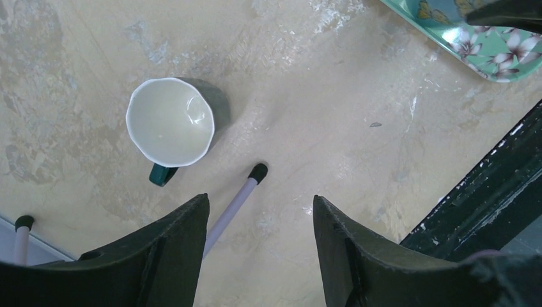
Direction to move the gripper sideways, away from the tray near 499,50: left.
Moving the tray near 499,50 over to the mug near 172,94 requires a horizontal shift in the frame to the left.
